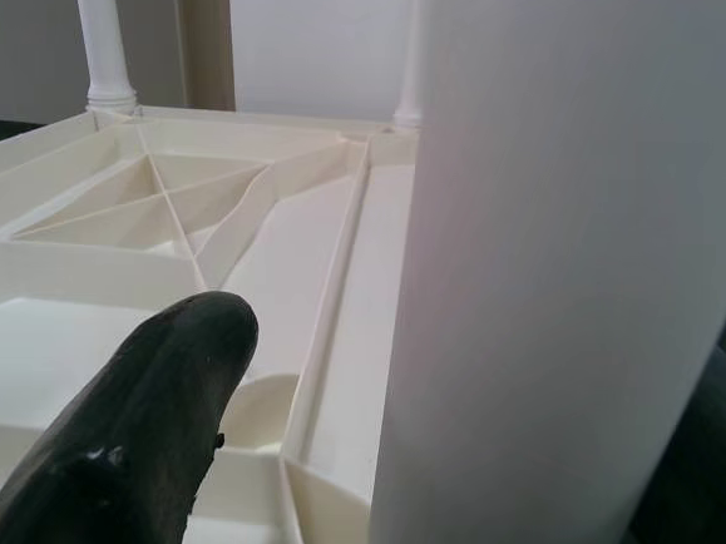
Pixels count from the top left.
(1) Compare the depth of point (117,16) and point (569,105); which is closer to the camera?
Solution: Point (569,105)
(2) Would you say point (266,211) lies more than 20cm from where the camera is? (yes/no)
Solution: Yes
(3) Let me know the depth of point (112,142).
Solution: 46.0cm
(4) Need the closer of point (100,74) and point (38,156) to the camera.
Solution: Point (38,156)
(5) Tell me the distance from the viewpoint to point (577,543).
Solution: 6.4cm
(6) Please estimate how far point (100,74) lies from point (569,105).
Solution: 57.8cm
(7) What is the distance between point (117,16) and point (38,156), measured point to point?
Solution: 18.5cm
